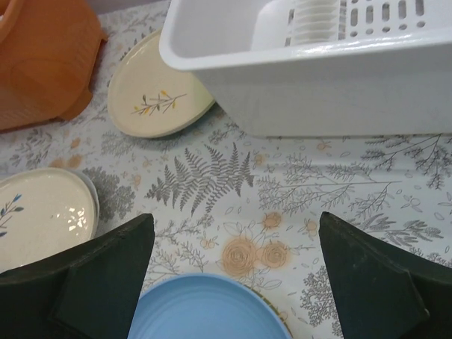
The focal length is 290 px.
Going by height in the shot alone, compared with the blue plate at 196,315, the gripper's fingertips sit higher.
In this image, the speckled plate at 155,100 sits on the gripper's left.
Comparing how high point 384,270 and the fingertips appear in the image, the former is lower.
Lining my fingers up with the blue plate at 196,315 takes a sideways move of 1.6 inches to the left.
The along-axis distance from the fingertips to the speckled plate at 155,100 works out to 11.2 inches.
